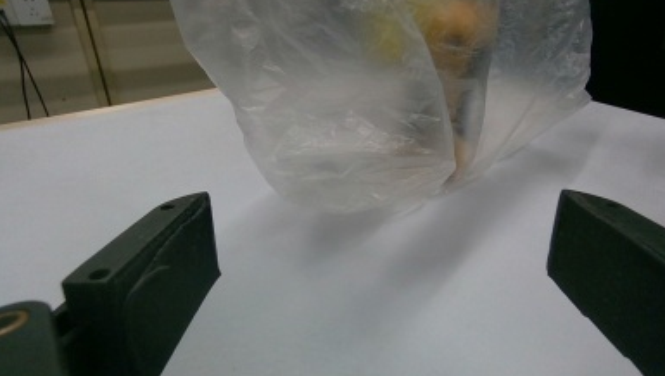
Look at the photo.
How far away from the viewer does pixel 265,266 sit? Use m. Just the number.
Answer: 0.225
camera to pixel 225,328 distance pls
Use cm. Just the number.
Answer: 18.9
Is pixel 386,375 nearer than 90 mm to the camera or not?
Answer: no
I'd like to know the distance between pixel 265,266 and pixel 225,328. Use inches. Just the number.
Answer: 1.8
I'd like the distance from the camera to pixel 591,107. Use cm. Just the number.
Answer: 44.9
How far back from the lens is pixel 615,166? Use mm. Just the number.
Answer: 329
